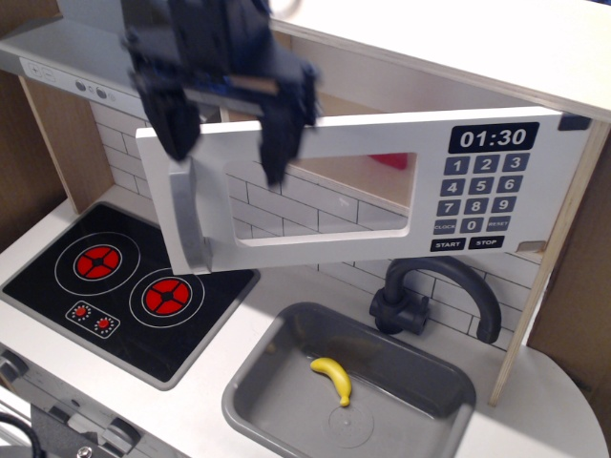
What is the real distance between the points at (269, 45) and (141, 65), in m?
0.067
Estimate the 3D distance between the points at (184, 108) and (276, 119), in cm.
6.8
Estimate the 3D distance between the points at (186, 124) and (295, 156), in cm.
6.2
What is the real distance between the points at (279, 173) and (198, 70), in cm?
6.4
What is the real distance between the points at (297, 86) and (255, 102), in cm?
2.8
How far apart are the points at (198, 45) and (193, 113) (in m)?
0.068
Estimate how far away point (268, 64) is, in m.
0.262
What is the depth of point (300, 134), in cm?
29.9
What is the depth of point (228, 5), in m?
0.238
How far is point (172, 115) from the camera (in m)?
0.298
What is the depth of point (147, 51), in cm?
27.2
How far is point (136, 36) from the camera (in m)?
0.279
